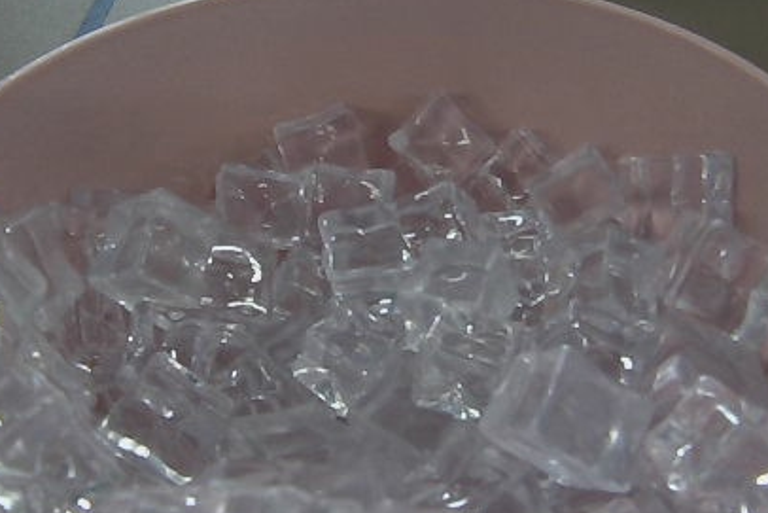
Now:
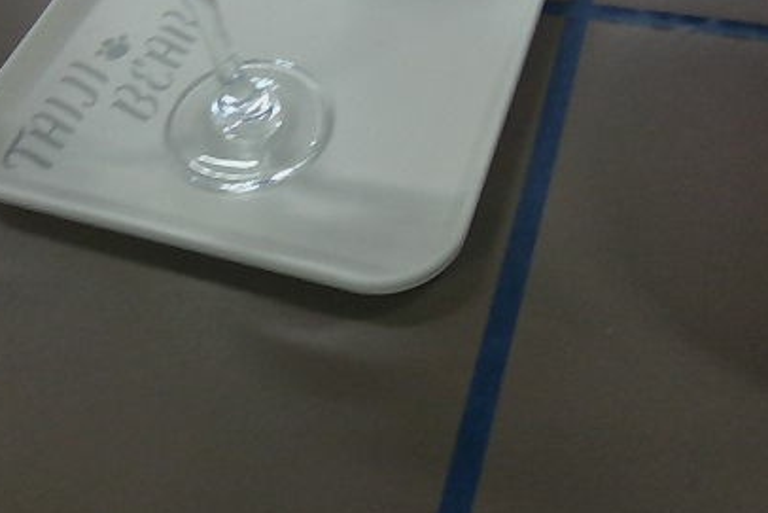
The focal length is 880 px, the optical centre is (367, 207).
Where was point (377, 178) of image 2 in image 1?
out of view
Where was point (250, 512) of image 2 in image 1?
out of view
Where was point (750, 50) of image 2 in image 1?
hidden
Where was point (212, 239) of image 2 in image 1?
out of view
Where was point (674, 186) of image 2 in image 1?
out of view
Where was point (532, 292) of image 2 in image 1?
out of view
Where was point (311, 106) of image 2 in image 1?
out of view
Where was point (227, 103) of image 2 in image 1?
out of view
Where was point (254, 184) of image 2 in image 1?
out of view
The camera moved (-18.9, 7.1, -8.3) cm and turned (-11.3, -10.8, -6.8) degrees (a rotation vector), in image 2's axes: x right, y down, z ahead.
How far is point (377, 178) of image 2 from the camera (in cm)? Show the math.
Same point in image 1: out of view, so can't triangulate
Depth ≈ 34.6 cm
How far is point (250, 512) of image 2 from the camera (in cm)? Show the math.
Same point in image 1: out of view, so can't triangulate
Depth ≈ 28.0 cm
